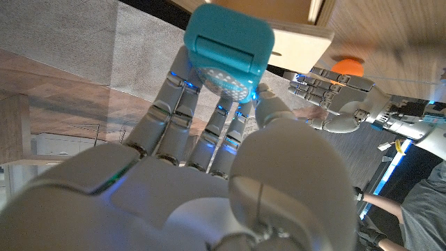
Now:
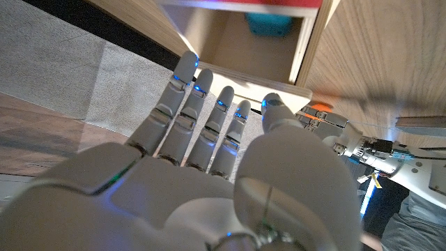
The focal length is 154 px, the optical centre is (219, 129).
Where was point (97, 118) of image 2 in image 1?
[121, 84]
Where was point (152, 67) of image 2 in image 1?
[165, 28]
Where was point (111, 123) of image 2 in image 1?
[132, 88]
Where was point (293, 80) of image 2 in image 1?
[312, 19]
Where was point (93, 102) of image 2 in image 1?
[115, 68]
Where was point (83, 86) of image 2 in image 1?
[104, 52]
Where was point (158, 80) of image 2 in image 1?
[173, 42]
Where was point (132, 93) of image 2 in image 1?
[149, 58]
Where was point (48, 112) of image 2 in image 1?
[78, 79]
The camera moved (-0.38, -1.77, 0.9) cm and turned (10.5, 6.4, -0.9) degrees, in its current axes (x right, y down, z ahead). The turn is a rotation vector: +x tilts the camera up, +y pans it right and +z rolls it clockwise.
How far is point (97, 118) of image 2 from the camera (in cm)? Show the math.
Same point in image 1: (121, 84)
Lens distortion: small
Corrected for the turn = (121, 84) rotated by (-10.5, -6.4, 0.9) degrees = (100, 109)
Shift in y = 109 − 118 = -9 px, too small to triangulate
Depth ≈ 40.4 cm
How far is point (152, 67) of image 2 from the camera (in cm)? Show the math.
Same point in image 1: (165, 28)
Lens distortion: small, but non-square pixels can throw off triangulation
Depth ≈ 45.3 cm
